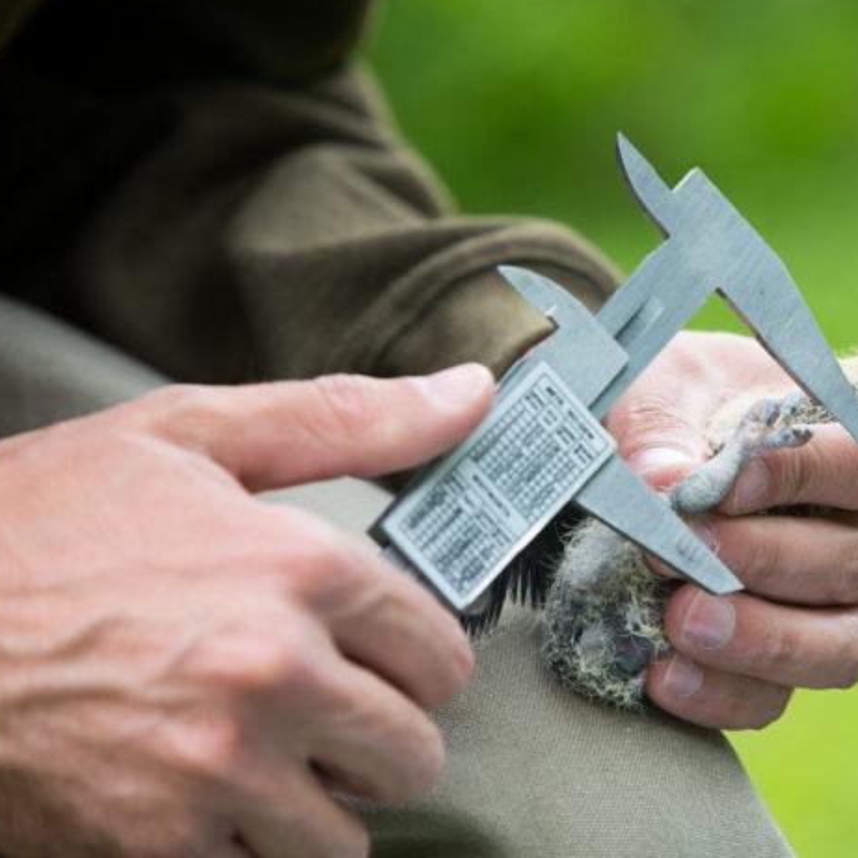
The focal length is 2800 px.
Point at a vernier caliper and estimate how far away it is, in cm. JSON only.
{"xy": [587, 382], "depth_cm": 52.8}
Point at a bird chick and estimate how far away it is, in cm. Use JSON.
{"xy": [741, 432], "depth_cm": 56.2}
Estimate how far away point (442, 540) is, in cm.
51.8
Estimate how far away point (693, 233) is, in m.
0.543
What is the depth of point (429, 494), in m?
0.518
